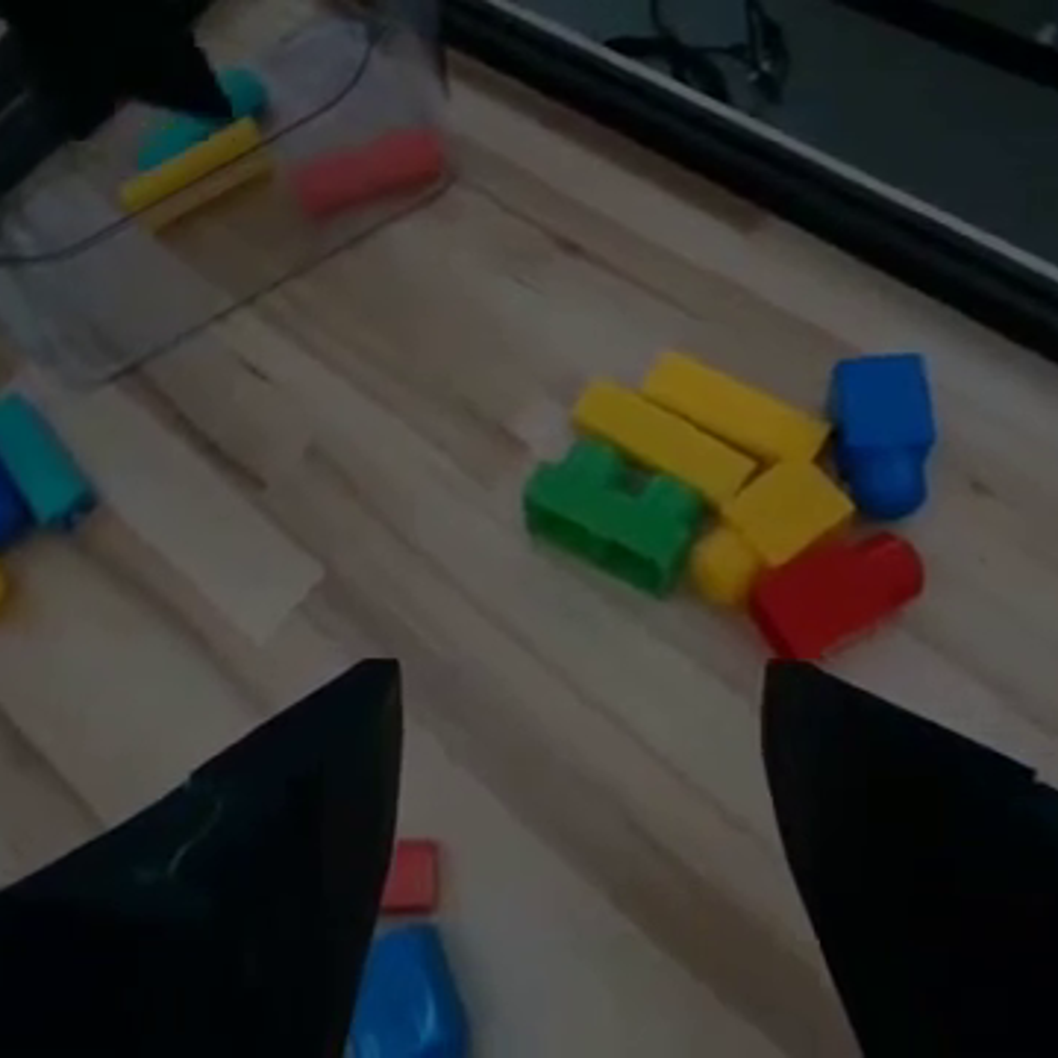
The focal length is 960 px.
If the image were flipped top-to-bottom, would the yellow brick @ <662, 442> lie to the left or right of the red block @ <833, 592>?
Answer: Left
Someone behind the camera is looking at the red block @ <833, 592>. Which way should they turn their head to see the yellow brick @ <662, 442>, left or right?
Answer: Left
